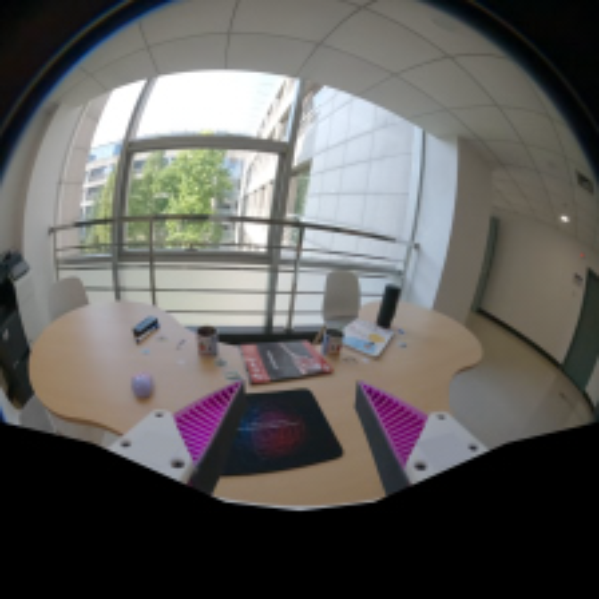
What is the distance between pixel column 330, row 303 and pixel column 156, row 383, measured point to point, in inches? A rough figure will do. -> Around 57 inches.
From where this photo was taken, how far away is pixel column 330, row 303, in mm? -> Its depth is about 1815 millimetres.
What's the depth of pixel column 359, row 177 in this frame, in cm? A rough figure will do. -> Approximately 234 centimetres.
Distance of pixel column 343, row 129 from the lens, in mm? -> 2098 millimetres or so.
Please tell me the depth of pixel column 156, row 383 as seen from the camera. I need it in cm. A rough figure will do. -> It's about 54 centimetres away.
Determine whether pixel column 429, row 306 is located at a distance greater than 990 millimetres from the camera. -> Yes.
